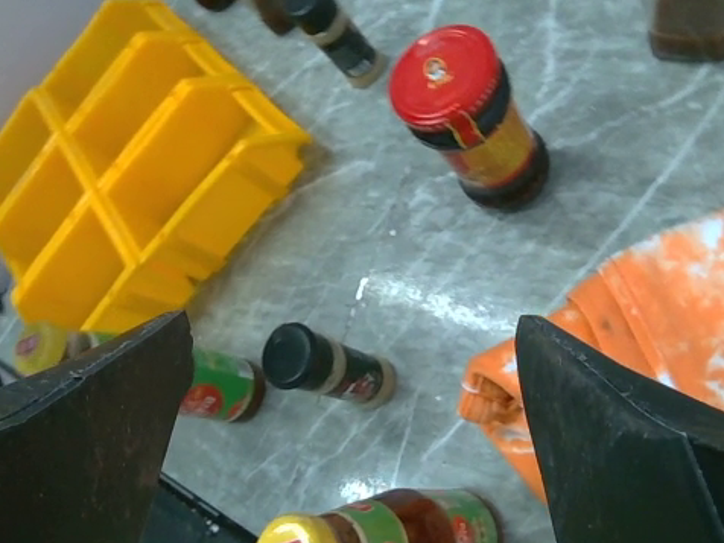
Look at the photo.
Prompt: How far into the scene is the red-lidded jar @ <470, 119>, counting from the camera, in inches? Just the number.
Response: 12.8

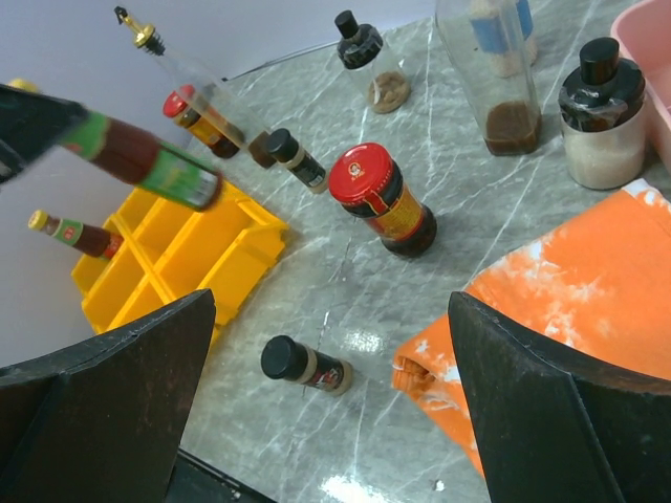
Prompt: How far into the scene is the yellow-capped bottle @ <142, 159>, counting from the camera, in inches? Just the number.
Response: 14.3

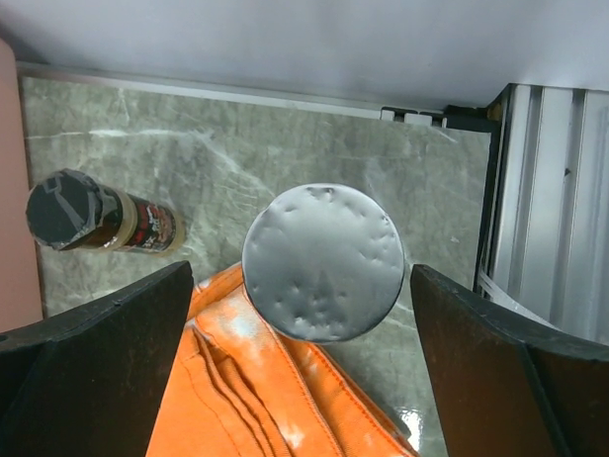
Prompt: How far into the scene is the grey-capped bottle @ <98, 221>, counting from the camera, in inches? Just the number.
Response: 7.7

